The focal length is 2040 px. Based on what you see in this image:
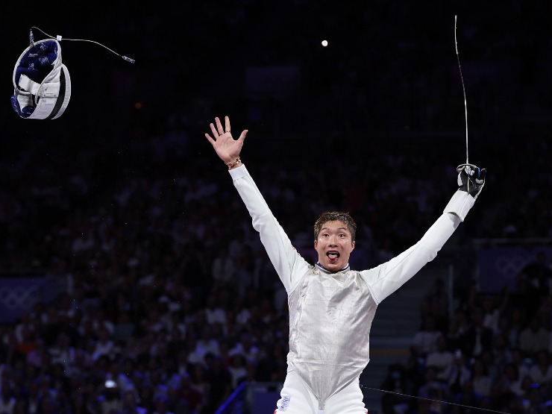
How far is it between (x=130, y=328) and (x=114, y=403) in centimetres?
203

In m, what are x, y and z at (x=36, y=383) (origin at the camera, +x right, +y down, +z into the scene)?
(-2.41, 1.77, 20.45)

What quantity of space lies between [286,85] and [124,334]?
37.6 ft

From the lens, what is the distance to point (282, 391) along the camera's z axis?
325 inches

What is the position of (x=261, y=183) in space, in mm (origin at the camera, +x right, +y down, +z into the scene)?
(-197, -313, 27562)

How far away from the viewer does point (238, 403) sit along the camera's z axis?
12.8 m

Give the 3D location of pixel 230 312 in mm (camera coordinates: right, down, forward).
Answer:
(-475, 1116, 21437)

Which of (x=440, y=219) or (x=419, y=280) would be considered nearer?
(x=440, y=219)

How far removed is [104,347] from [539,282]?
4548 millimetres

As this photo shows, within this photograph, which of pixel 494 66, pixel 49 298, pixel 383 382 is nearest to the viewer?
pixel 383 382

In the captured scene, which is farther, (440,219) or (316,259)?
(316,259)

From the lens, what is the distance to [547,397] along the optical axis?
57.7 feet

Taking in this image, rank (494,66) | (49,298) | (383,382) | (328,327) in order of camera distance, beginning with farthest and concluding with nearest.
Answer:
(494,66) → (49,298) → (383,382) → (328,327)

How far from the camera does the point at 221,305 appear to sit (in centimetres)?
2169

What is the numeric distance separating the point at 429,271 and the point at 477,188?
1588 cm

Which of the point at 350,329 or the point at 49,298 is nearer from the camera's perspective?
the point at 350,329

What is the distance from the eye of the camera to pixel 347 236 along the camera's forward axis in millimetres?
8407

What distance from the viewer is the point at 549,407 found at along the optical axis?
17.4m

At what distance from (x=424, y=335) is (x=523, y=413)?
2.62m

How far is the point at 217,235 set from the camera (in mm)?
24452

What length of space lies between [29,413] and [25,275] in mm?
4249

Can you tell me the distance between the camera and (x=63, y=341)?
2151cm

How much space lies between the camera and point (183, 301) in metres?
22.0
